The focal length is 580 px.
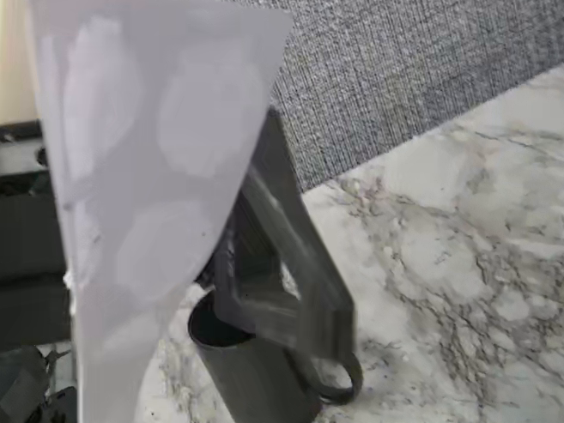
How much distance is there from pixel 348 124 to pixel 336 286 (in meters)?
0.745

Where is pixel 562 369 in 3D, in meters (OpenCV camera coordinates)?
(0.186, 0.105, 0.505)

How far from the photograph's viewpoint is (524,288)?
580 millimetres

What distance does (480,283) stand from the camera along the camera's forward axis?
59.9 centimetres

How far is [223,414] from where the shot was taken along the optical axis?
21.66 inches

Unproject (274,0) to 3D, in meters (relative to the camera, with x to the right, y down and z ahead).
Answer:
(-0.017, -0.256, 0.785)

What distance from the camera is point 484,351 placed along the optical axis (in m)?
0.535

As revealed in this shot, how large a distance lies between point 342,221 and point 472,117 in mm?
217

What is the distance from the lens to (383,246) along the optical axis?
2.244 feet

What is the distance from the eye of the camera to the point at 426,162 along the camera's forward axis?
2.579ft

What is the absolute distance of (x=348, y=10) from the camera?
823 mm

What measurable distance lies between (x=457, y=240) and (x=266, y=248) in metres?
0.507

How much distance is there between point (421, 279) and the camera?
0.626 metres

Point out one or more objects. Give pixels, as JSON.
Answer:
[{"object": "paper", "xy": [147, 169]}]
